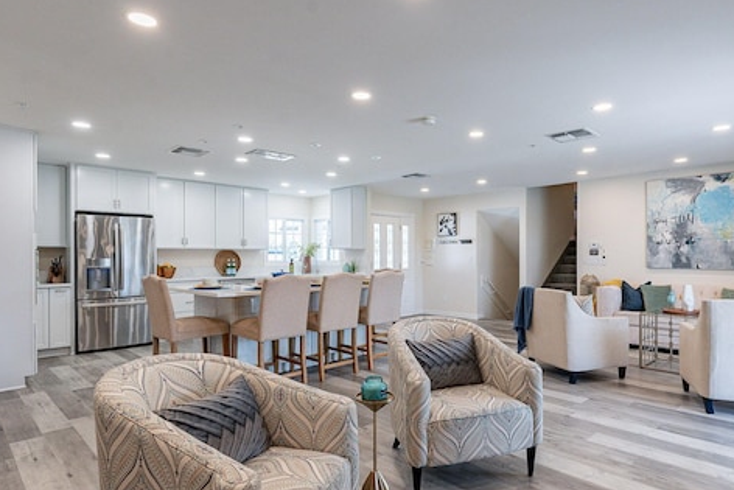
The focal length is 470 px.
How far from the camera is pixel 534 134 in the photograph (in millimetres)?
4566

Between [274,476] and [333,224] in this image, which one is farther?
[333,224]

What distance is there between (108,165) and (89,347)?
238 centimetres

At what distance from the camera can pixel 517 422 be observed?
248 centimetres

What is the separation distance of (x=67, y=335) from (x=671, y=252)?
26.5 ft

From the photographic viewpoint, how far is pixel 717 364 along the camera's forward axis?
3.42 m

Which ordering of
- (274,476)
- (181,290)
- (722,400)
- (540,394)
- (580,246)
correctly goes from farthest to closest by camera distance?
1. (580,246)
2. (181,290)
3. (722,400)
4. (540,394)
5. (274,476)

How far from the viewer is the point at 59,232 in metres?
6.26

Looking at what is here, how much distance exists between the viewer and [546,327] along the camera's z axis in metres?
4.62

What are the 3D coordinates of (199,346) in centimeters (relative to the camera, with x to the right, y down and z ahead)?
(-226, 139, 646)

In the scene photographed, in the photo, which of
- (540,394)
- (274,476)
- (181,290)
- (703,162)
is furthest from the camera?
(703,162)

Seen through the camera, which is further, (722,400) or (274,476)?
(722,400)

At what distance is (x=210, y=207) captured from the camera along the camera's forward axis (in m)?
7.75

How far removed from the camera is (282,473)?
1.71 metres

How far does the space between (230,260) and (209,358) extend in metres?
6.21

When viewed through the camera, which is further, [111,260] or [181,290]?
[111,260]

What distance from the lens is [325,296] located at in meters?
4.70

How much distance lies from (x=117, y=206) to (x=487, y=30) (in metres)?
5.69

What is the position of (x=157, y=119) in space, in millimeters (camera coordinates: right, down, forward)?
(-1832, -1105, 4237)

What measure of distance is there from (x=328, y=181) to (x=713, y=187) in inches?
215

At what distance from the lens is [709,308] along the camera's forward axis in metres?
3.40

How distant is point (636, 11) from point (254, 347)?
14.4 ft

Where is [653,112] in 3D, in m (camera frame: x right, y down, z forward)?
(2.42, -1.11, 3.80)
